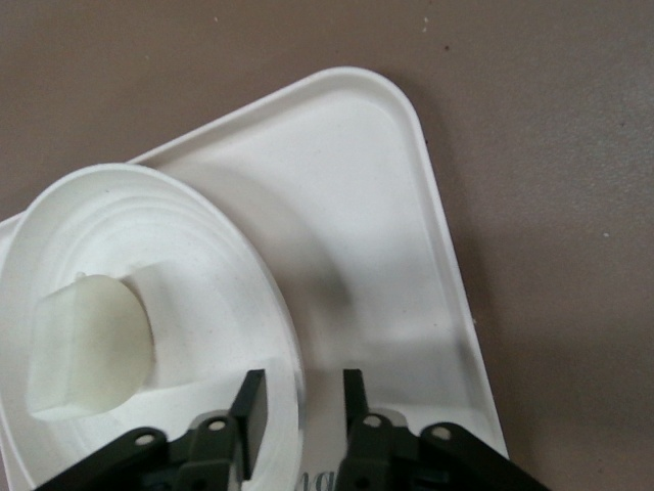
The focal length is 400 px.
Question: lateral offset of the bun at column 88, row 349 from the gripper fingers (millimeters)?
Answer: About 94 millimeters to the left.

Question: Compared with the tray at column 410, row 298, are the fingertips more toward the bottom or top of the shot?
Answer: The fingertips are closer to the bottom edge than the tray at column 410, row 298.

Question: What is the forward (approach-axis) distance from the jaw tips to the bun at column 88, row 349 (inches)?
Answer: Approximately 0.3 inches.

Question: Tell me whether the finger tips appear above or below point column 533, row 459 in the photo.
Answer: The finger tips appear above point column 533, row 459 in the photo.

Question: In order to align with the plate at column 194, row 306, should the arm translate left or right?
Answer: Hmm, left.

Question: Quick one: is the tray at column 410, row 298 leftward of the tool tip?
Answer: no

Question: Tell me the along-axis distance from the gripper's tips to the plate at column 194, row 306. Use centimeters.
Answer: I'd say 3.5 centimeters.

